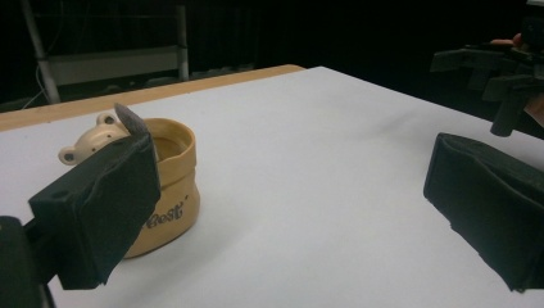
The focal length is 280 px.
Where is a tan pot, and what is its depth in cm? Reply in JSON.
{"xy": [172, 218], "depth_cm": 20.4}
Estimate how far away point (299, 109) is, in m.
0.477
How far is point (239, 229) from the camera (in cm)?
24.1
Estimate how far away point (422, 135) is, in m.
0.448
